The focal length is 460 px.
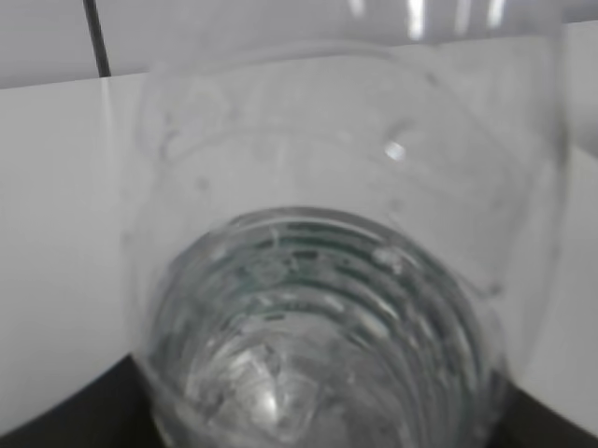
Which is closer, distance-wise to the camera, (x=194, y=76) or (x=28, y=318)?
(x=28, y=318)

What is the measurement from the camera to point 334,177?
0.899 feet

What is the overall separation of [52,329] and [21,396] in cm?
2.8

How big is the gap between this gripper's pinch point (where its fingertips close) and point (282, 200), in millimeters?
138

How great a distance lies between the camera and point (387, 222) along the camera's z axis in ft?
0.792

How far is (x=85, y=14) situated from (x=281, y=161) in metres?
0.181

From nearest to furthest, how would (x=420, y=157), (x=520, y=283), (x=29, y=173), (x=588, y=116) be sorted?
(x=520, y=283) → (x=29, y=173) → (x=420, y=157) → (x=588, y=116)

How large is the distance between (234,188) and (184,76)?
0.152m

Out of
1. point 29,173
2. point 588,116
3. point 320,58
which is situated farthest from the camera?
point 320,58

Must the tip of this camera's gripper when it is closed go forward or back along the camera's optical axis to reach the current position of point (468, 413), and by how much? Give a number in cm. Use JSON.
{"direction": "back", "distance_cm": 4.4}

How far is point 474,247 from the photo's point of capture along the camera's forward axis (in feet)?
0.752

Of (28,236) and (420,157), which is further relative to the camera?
(420,157)

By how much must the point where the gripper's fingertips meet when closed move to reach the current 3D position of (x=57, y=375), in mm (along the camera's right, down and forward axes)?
(-87, 27, 42)

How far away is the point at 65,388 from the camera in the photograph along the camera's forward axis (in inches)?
6.25

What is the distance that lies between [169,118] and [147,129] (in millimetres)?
19

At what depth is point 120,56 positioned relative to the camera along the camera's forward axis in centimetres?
35.3

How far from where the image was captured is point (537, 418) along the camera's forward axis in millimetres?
74

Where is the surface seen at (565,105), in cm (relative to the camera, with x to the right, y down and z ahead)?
(20.9, -8.1, 36.3)

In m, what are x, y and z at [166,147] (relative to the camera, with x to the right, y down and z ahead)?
(-0.082, -0.038, 0.285)

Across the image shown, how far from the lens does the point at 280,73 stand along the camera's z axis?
1.254 ft

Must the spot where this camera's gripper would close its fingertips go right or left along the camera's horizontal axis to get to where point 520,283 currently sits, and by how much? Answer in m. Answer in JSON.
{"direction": "right", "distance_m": 0.099}

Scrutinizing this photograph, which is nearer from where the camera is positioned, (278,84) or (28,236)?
(28,236)

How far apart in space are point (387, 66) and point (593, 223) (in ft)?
0.737

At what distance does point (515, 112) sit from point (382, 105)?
10.1cm

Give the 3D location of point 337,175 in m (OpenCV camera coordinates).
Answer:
(0.023, -0.020, 0.277)

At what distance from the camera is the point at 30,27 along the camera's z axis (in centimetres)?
31.8

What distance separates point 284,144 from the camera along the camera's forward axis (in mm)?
299
